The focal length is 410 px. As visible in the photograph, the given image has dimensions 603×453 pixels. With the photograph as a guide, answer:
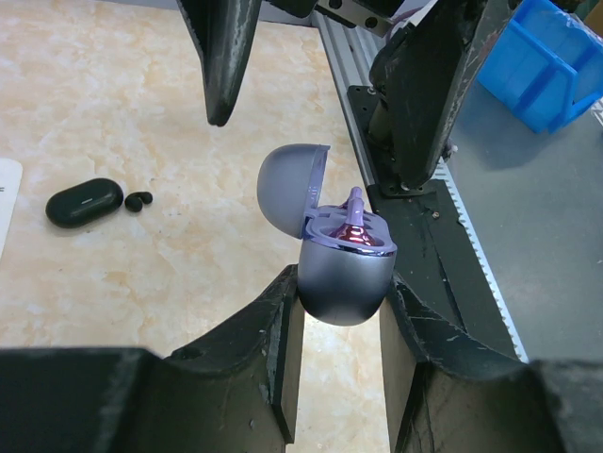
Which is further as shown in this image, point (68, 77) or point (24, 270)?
point (68, 77)

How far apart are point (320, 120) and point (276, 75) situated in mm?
100

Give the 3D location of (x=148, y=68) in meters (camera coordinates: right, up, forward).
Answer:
(-0.197, 0.205, 0.546)

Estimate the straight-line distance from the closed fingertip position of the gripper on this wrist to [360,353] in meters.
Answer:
0.275

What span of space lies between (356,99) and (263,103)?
136mm

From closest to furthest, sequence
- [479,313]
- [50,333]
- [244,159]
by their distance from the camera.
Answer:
1. [50,333]
2. [479,313]
3. [244,159]

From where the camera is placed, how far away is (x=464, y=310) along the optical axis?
0.439 m

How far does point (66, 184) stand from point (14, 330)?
0.150 m

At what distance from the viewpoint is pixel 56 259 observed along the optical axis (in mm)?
392

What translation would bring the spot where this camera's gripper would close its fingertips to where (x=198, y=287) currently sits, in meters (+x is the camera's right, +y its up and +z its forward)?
(-0.113, -0.039, 0.255)

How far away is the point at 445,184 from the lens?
0.537 meters

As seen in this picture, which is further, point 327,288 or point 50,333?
point 50,333

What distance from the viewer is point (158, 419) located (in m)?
0.037

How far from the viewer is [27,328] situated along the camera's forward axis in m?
0.357

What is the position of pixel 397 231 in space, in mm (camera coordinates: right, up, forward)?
(116, -6, 484)

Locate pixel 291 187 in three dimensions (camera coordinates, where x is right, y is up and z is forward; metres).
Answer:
(-0.002, 0.011, 0.112)

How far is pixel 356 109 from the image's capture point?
1.885 ft

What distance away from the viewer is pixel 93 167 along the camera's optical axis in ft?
1.479

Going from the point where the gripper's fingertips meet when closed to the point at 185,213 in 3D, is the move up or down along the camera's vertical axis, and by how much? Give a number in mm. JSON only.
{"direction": "up", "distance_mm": 33}

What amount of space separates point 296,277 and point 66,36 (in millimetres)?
574

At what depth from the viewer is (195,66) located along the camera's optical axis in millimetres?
566

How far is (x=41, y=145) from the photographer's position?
0.452 meters

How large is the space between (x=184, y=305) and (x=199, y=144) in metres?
0.199

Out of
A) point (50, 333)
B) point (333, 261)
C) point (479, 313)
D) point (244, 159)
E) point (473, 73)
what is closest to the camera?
point (333, 261)

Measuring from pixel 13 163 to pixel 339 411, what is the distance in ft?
1.319

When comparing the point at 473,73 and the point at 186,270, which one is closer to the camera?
the point at 473,73

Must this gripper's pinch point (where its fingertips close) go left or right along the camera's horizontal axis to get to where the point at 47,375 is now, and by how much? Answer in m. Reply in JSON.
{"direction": "left", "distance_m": 0.035}
